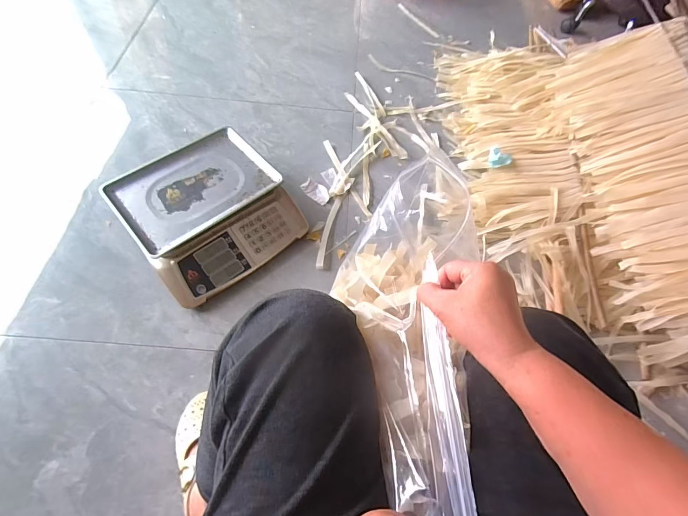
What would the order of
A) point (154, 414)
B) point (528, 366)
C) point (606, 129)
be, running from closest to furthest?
point (528, 366) < point (154, 414) < point (606, 129)

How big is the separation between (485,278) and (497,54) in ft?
4.123

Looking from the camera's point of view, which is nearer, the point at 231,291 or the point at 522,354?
the point at 522,354

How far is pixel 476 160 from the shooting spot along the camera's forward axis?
104.9 centimetres

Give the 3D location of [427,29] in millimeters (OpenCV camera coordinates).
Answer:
(342, -937, 1462)

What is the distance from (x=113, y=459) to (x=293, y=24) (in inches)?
59.01

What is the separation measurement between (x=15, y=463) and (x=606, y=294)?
4.054ft

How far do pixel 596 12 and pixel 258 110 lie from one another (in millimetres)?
1497

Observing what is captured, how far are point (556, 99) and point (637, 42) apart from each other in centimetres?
27.6

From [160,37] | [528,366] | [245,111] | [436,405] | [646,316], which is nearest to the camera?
[528,366]

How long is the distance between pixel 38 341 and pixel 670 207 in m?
1.376

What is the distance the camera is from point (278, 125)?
1105 millimetres

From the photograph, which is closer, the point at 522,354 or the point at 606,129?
the point at 522,354

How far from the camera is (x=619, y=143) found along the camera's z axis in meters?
0.923

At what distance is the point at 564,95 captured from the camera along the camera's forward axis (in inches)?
42.52

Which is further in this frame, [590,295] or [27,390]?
[590,295]

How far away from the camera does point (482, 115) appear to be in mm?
1148

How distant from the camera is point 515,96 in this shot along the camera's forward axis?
1141 millimetres

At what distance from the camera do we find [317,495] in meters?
0.300

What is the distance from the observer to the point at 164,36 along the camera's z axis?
130.4 cm

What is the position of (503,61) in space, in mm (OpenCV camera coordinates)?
(546, -675, 1226)

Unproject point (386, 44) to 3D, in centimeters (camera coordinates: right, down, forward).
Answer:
(16.2, -82.3, 137.4)

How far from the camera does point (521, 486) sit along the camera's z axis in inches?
12.70
